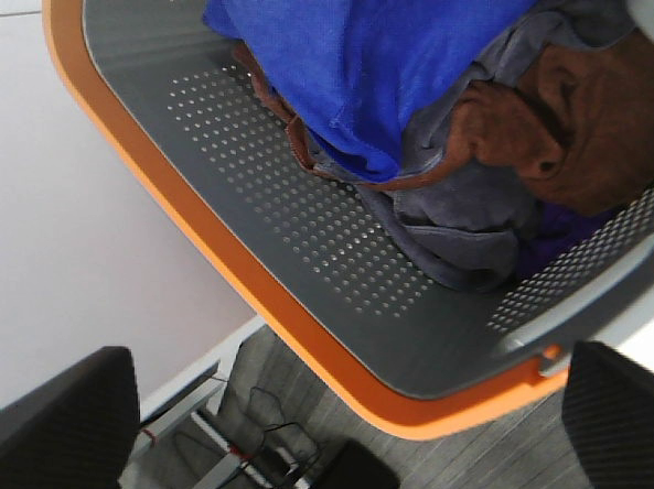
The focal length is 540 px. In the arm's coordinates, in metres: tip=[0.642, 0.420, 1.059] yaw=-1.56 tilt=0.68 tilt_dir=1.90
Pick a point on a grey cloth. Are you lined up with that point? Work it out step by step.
Grey cloth: pixel (463, 231)
Going straight down, the gripper lands at: (636, 105)
Gap right in the picture ≈ -0.078 m
Gap up in the picture ≈ -0.101 m
Picture right, in the arm's axes = (cos(yaw), sin(yaw)) = (cos(-1.56), sin(-1.56)) = (0.011, -1.000)
Picture up, in the arm's axes = (-sin(yaw), cos(yaw)) = (1.000, 0.011)
Move = gap right · picture right + gap up · picture up = -0.078 · (0.011, -1.000) + (-0.101) · (1.000, 0.011) = (-0.102, 0.077) m
Target = tip + move = (0.642, 0.420) + (-0.102, 0.077) = (0.540, 0.497) m
Length of the move = √((-0.102)² + 0.077²) = 0.128 m
Lined up (within 0.02 m)? 0.128 ≥ 0.02, so no
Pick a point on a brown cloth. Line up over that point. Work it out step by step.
Brown cloth: pixel (574, 122)
Going straight down, the gripper lands at: (636, 105)
Gap right in the picture ≈ -0.031 m
Gap up in the picture ≈ -0.019 m
Picture right, in the arm's axes = (cos(yaw), sin(yaw)) = (cos(-1.56), sin(-1.56)) = (0.011, -1.000)
Picture up, in the arm's axes = (-sin(yaw), cos(yaw)) = (1.000, 0.011)
Move = gap right · picture right + gap up · picture up = -0.031 · (0.011, -1.000) + (-0.019) · (1.000, 0.011) = (-0.019, 0.031) m
Target = tip + move = (0.642, 0.420) + (-0.019, 0.031) = (0.623, 0.451) m
Length of the move = √((-0.019)² + 0.031²) = 0.036 m
Already lined up (within 0.02 m)? 0.036 ≥ 0.02, so no
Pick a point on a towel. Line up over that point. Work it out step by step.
Towel: pixel (375, 66)
Going straight down, the gripper lands at: (636, 105)
Gap right in the picture ≈ -0.155 m
Gap up in the picture ≈ -0.001 m
Picture right, in the arm's axes = (cos(yaw), sin(yaw)) = (cos(-1.56), sin(-1.56)) = (0.011, -1.000)
Picture up, in the arm's axes = (-sin(yaw), cos(yaw)) = (1.000, 0.011)
Move = gap right · picture right + gap up · picture up = -0.155 · (0.011, -1.000) + (-0.001) · (1.000, 0.011) = (-0.003, 0.155) m
Target = tip + move = (0.642, 0.420) + (-0.003, 0.155) = (0.639, 0.575) m
Length of the move = √((-0.003)² + 0.155²) = 0.155 m
Already lined up (within 0.02 m)? 0.155 ≥ 0.02, so no
